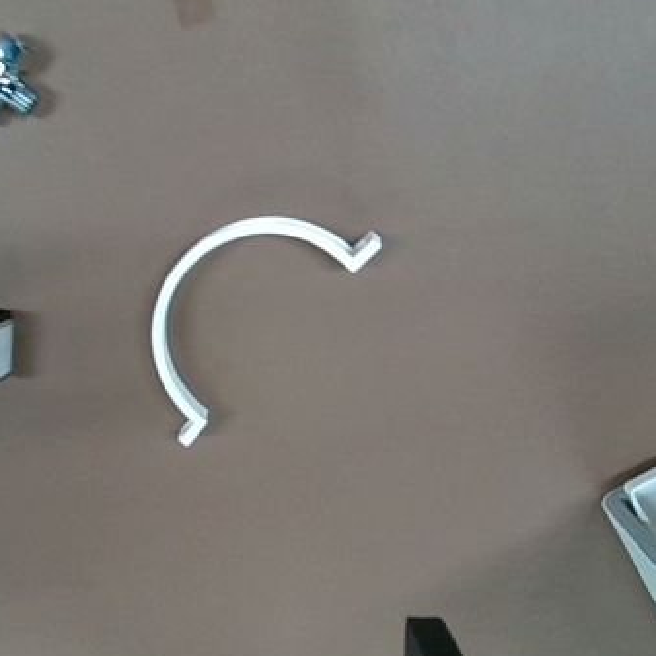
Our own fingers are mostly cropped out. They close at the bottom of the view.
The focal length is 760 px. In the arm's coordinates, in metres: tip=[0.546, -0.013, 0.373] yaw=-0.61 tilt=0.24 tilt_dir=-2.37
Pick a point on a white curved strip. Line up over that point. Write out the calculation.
White curved strip: pixel (351, 255)
Where the gripper would land: (241, 269)
Error right in the image ≈ 0.073 m
Error up in the image ≈ 0.012 m
Image right, in the arm's axes = (cos(yaw), sin(yaw)) = (cos(-0.61), sin(-0.61)) = (0.820, -0.573)
Image up, in the arm's axes = (-sin(yaw), cos(yaw)) = (0.573, 0.820)
Move = error right · image right + error up · image up = 0.073 · (0.820, -0.573) + 0.012 · (0.573, 0.820) = (0.067, -0.032) m
New position = tip + move = (0.546, -0.013) + (0.067, -0.032) = (0.613, -0.045) m
Distance to move = √(0.067² + (-0.032)²) = 0.074 m
Lined up already (within 0.02 m)? 0.074 ≥ 0.02, so no
